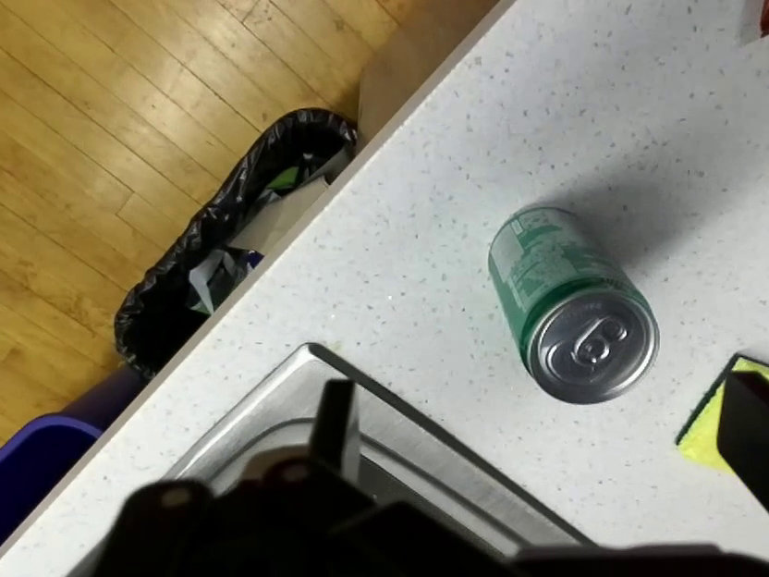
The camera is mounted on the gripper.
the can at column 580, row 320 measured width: 56 millimeters
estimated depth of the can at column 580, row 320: 271 millimeters
